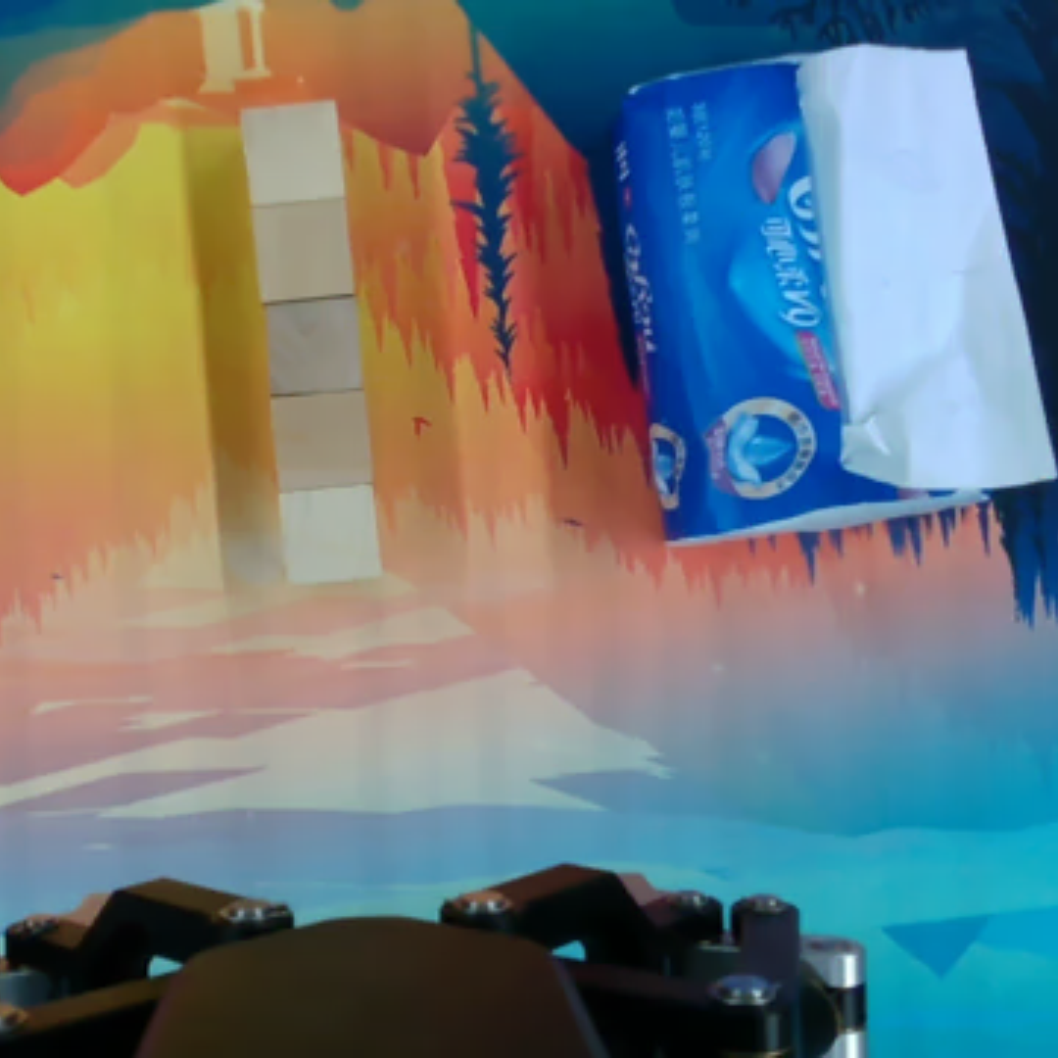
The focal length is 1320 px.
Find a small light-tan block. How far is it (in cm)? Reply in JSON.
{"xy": [289, 133], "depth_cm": 40.9}
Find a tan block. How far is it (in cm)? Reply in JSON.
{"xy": [301, 233], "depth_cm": 40.9}
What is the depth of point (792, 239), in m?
0.389
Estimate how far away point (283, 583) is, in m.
0.439
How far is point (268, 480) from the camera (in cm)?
43.8
